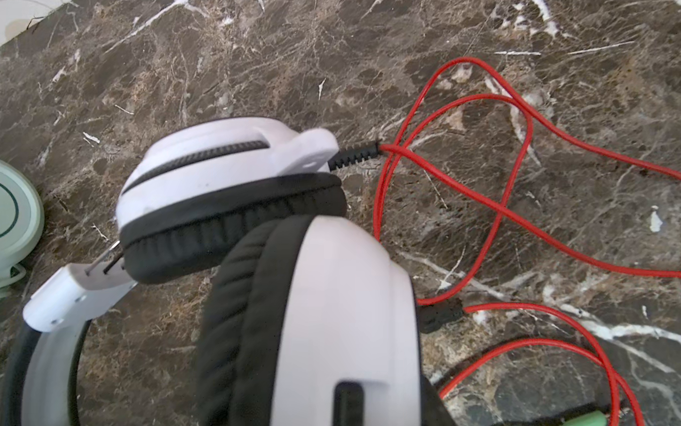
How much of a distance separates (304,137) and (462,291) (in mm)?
150

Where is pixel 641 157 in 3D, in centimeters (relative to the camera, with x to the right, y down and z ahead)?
(18.6, -3.2, 20.6)

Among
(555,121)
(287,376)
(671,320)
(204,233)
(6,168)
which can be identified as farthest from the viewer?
(6,168)

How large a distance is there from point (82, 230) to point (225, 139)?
10.40 inches

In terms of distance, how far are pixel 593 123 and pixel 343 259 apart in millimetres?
224

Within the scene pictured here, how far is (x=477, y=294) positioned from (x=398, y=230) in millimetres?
62

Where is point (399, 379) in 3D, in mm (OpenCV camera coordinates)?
(12, 32, 70)

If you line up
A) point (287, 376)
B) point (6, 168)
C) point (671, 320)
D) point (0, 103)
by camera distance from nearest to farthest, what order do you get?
1. point (287, 376)
2. point (671, 320)
3. point (6, 168)
4. point (0, 103)

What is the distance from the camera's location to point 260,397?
62mm

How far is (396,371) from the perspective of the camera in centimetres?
7.0

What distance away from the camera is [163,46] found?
1.086 ft

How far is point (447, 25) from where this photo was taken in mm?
258

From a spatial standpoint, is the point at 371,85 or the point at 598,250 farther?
the point at 371,85

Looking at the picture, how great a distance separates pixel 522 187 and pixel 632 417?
0.421ft

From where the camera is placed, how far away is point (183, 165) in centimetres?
12.1

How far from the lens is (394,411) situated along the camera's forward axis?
2.66 inches

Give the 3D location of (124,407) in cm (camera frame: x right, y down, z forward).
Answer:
(-16.3, 13.7, 25.6)

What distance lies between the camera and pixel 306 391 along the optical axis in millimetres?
63

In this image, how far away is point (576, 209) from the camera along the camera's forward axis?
0.209 m

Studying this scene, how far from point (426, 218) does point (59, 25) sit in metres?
0.461

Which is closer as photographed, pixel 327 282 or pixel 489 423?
pixel 327 282

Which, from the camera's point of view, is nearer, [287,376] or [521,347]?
[287,376]

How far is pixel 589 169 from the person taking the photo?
212 millimetres
